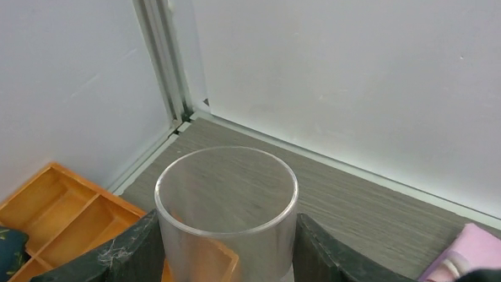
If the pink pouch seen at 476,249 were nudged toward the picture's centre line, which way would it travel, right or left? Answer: left
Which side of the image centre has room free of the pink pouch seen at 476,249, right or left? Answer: left
